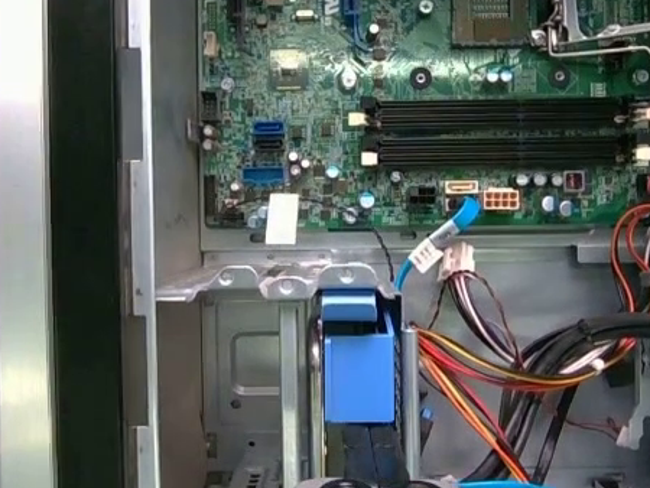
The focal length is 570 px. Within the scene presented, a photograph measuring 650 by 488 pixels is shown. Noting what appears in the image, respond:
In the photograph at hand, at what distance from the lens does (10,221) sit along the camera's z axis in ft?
1.10

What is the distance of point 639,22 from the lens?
30.0 centimetres

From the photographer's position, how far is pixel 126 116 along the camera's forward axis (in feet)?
0.52

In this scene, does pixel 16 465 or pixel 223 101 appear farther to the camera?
pixel 16 465

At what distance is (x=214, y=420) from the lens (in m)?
0.33

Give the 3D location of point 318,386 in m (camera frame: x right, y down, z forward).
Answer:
(-0.002, 0.045, 0.181)

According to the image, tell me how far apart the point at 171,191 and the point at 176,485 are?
12.9cm

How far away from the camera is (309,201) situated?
30.9 cm

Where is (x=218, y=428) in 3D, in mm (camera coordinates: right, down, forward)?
(-61, 106, 330)

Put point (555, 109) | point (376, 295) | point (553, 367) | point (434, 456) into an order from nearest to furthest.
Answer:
point (376, 295) < point (553, 367) < point (555, 109) < point (434, 456)

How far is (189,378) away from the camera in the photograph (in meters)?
0.29

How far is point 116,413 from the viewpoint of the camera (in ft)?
0.52

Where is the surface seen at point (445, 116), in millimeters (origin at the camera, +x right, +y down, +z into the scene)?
(64, -68, 302)

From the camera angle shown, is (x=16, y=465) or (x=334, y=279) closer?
(x=334, y=279)

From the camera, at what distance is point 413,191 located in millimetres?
296

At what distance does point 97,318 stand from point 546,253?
246 millimetres

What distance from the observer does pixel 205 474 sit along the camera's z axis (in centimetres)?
31.9

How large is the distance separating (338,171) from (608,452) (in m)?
0.22

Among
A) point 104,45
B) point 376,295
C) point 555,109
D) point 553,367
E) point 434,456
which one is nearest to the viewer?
point 104,45

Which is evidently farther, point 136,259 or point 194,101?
point 194,101

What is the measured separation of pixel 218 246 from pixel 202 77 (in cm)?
9.3

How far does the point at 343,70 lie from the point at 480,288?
0.461 feet

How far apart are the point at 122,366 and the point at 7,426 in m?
0.24
